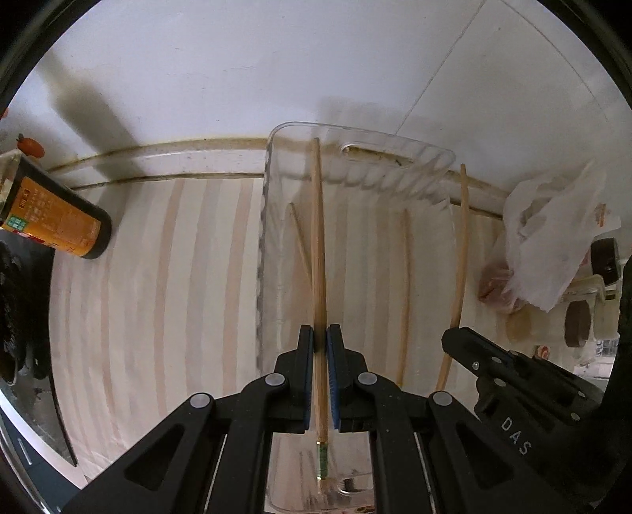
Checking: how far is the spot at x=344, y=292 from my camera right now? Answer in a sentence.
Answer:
The spot at x=344, y=292 appears at a camera distance of 23.4 centimeters.
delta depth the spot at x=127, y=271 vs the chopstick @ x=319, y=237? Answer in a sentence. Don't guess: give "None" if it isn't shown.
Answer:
The depth of the spot at x=127, y=271 minus the depth of the chopstick @ x=319, y=237 comes out to 7.0 centimeters.
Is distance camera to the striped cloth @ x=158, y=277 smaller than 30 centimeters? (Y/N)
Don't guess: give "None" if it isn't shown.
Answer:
Y.
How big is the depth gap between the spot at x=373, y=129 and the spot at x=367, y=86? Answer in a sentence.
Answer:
The spot at x=373, y=129 sits deeper in the scene than the spot at x=367, y=86, by 5.0 centimeters.
